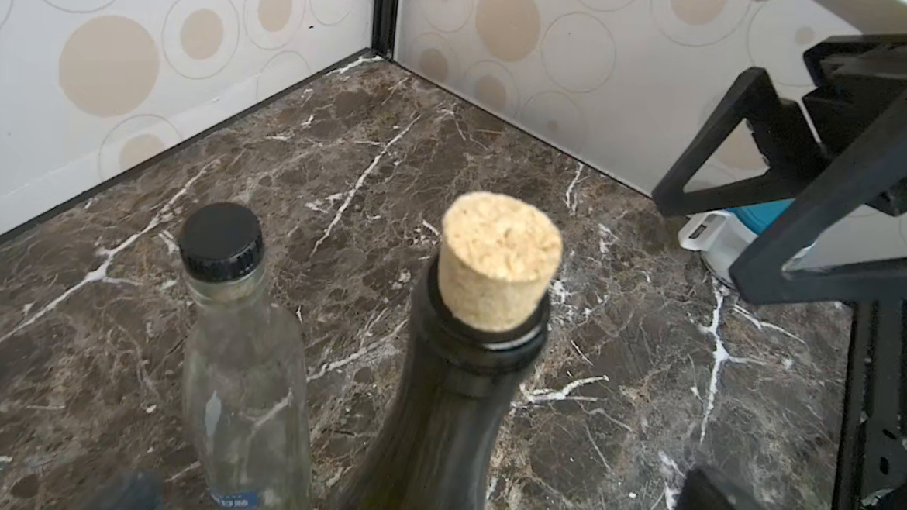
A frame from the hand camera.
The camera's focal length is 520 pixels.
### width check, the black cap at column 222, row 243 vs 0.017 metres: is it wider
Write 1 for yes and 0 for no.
1

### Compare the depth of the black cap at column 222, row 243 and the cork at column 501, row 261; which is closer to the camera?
cork

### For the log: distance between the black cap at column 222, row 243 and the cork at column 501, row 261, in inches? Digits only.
5.0

